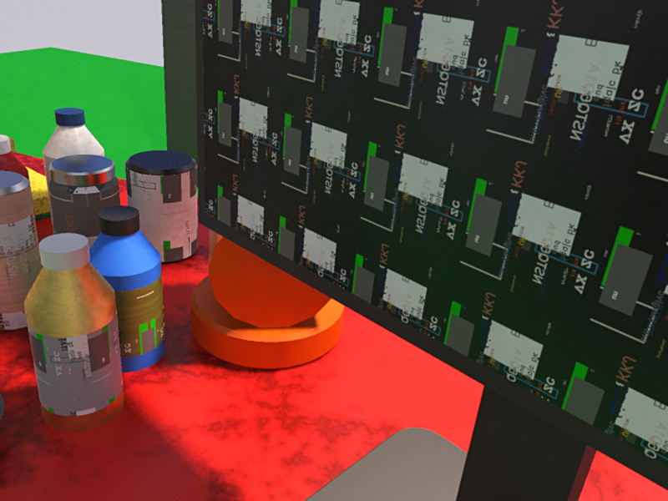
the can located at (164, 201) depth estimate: 63.4 cm
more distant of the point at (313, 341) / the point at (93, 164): The point at (93, 164)
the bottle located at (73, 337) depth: 40.2 cm
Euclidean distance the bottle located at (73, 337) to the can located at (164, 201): 25.7 cm
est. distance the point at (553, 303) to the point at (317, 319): 29.5 cm
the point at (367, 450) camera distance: 44.4 cm
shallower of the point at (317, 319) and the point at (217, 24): The point at (217, 24)
